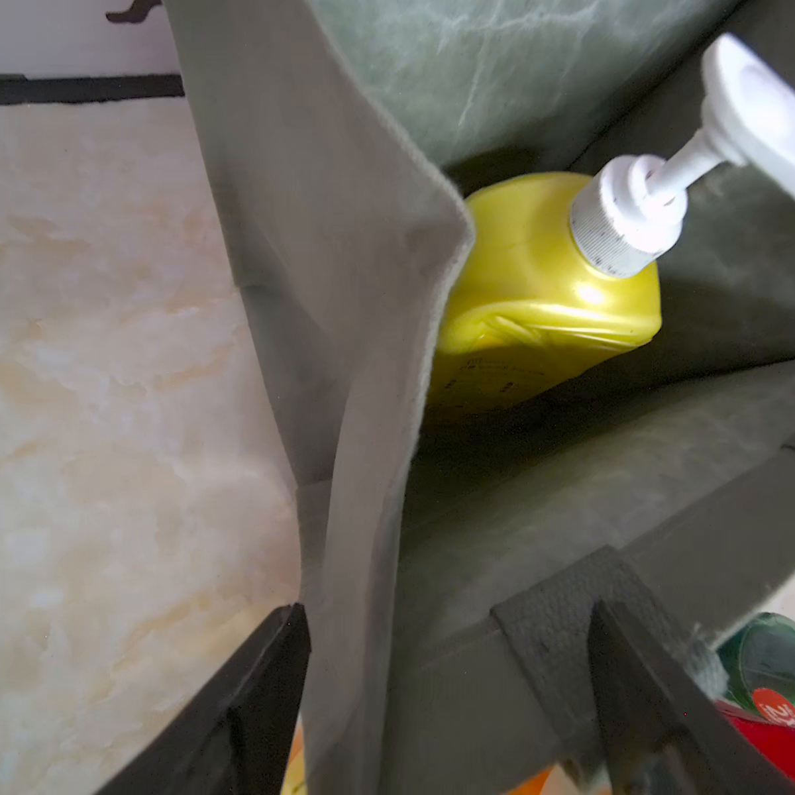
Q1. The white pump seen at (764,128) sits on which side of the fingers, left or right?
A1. right

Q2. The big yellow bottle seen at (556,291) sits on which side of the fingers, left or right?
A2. right

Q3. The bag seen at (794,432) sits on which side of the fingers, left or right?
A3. right

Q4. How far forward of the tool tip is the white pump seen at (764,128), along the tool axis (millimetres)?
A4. 63 millimetres

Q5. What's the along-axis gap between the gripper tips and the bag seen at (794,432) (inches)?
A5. 2.1 inches

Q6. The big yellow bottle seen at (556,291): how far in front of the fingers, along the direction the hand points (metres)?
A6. 0.101 metres

